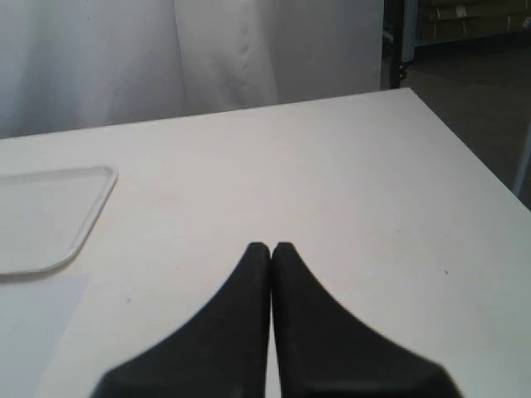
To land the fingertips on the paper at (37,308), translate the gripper two hundred two millimetres to the left, one hundred sixty-two millimetres down and two hundred seven millimetres forward.
